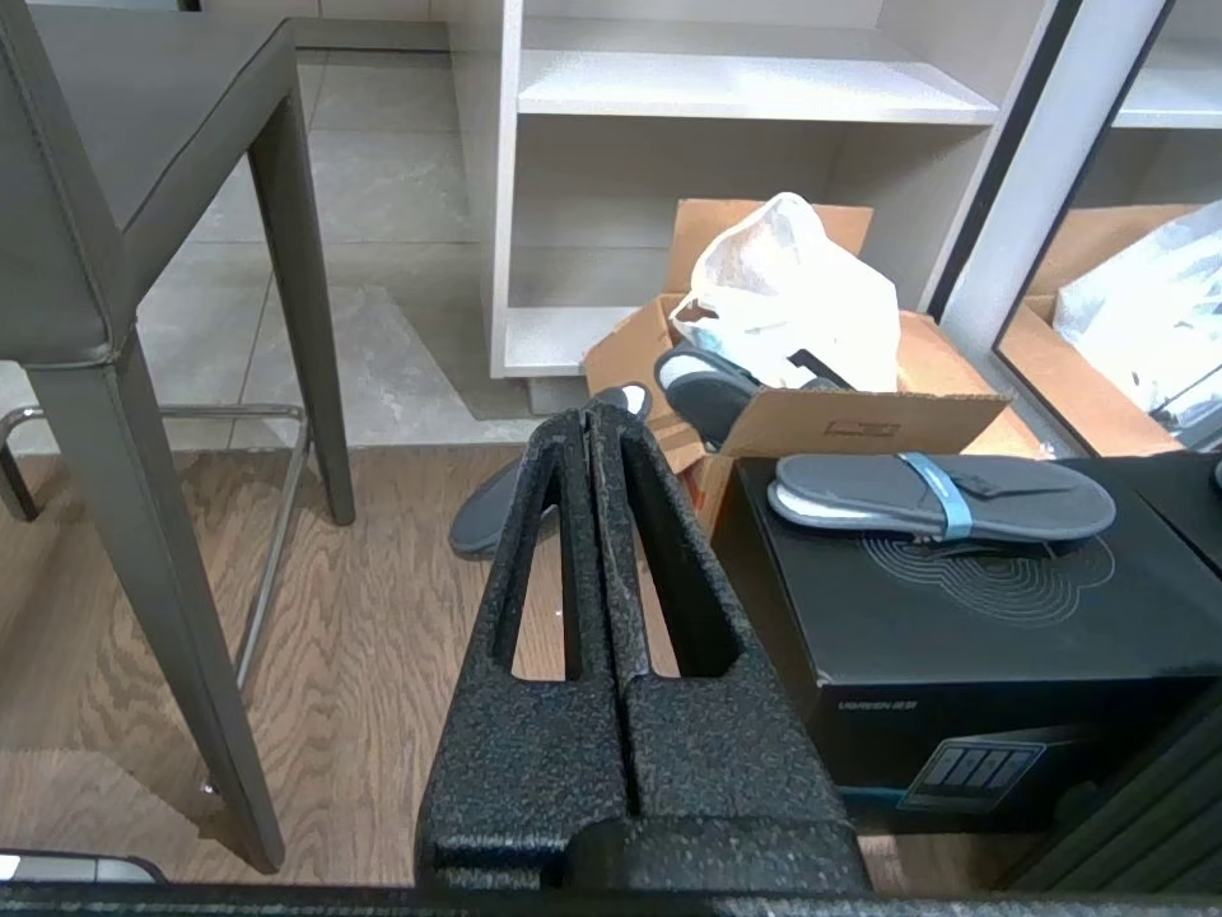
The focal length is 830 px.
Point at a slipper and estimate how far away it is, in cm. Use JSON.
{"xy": [947, 498], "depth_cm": 66.4}
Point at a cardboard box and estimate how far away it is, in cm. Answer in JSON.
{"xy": [1116, 431], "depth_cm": 85.4}
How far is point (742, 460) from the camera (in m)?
0.761
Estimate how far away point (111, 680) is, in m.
0.826
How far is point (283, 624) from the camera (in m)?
0.886
